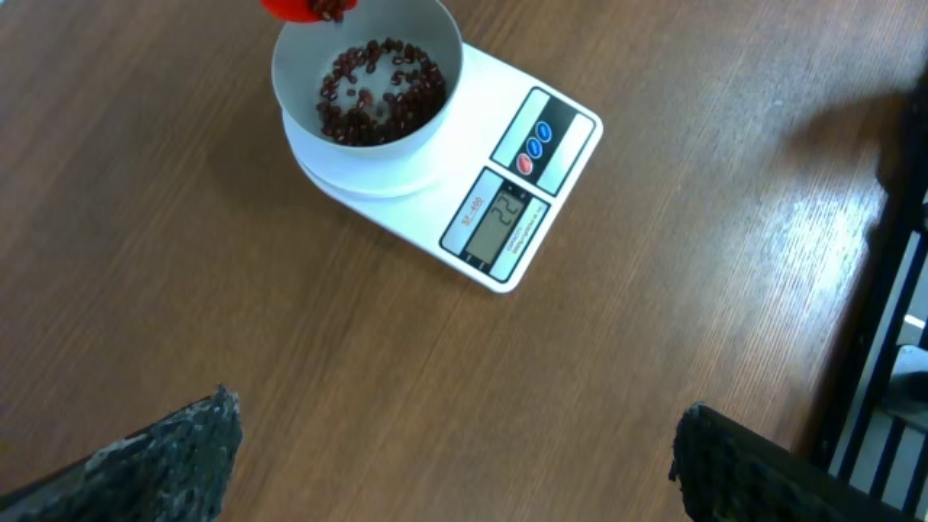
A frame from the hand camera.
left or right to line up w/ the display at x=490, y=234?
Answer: right
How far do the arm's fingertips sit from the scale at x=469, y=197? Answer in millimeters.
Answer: 255
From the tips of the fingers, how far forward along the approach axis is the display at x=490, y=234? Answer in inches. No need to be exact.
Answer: 9
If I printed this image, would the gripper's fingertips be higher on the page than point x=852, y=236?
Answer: no
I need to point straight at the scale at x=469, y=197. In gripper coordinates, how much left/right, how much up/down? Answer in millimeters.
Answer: right 3, then down 36
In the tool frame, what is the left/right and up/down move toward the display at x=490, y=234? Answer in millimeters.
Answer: right 19, then down 58
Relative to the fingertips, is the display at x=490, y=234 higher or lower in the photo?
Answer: higher
